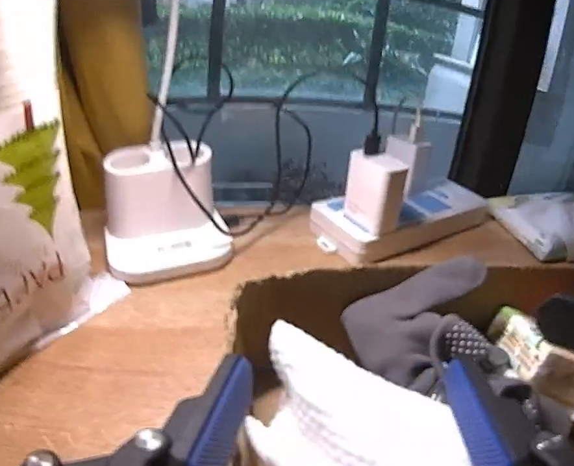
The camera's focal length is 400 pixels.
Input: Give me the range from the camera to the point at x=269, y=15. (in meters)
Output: approximately 0.429m
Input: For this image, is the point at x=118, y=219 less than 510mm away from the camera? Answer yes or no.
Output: yes
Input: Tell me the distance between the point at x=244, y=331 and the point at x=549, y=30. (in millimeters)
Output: approximately 521mm
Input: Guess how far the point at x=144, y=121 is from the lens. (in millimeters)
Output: approximately 315mm
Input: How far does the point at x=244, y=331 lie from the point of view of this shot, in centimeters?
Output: approximately 18.3cm
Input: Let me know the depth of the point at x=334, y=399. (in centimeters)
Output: approximately 12.5cm
